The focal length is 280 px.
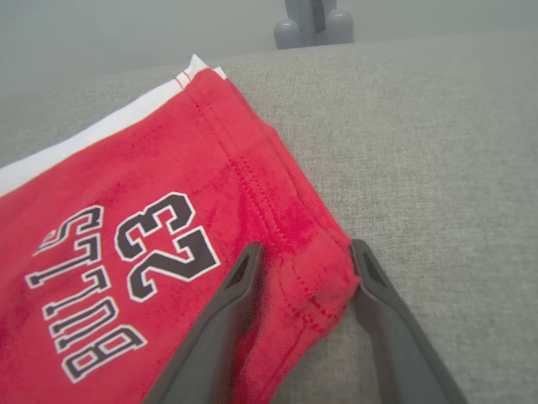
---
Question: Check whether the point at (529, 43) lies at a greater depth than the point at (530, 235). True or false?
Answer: True.

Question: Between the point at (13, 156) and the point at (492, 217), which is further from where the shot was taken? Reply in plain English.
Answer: Out of the point at (492, 217) and the point at (13, 156), the one further from the camera is the point at (13, 156).

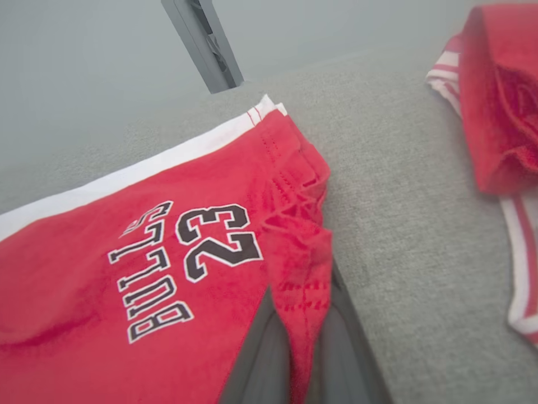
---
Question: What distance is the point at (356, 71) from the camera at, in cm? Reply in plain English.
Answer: The point at (356, 71) sits 21.3 cm from the camera.

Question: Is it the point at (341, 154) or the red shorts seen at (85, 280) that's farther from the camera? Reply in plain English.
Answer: Of the point at (341, 154) and the red shorts seen at (85, 280), the one sitting further away is the point at (341, 154).

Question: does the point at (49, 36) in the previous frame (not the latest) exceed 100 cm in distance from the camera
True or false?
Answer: False.

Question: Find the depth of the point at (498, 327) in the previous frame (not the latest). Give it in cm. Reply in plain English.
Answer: The depth of the point at (498, 327) in the previous frame (not the latest) is 6.1 cm.

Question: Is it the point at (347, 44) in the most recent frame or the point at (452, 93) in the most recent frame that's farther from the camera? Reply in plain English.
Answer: Between the point at (347, 44) in the most recent frame and the point at (452, 93) in the most recent frame, the object deeper in the scene is the point at (347, 44) in the most recent frame.

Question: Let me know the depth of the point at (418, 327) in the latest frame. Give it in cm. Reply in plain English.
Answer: From the lens, the point at (418, 327) in the latest frame is about 8.5 cm away.

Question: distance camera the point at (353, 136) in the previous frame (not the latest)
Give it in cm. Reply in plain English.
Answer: The point at (353, 136) in the previous frame (not the latest) has a depth from the camera of 10.3 cm.

